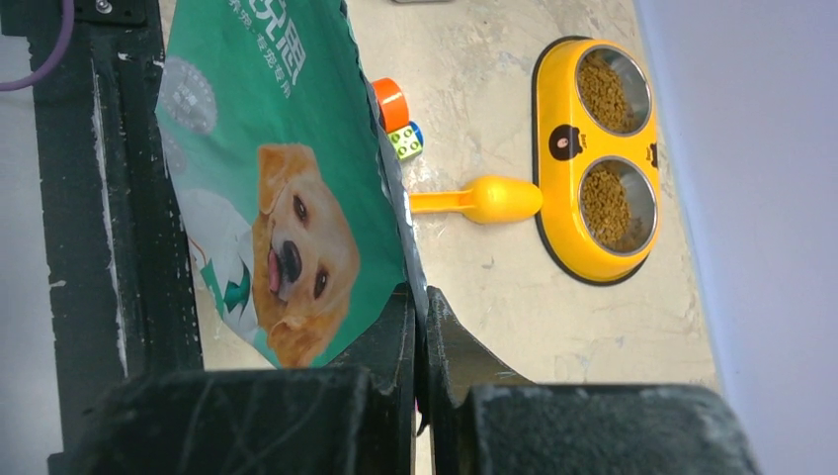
Query: What's the range from the camera to the kibble seen at x=601, y=84?
Result: 636 mm.
Query: How far away does the yellow double bowl seen at x=577, y=145 sit from the point where this was shot?
Result: 572 mm.
Query: Sanity check: how long is the yellow double bowl seen at x=577, y=145 really?
Result: 349 mm.
Query: How far is it from the yellow scoop seen at x=498, y=198 over to the kibble seen at x=601, y=84?
Result: 275 mm.
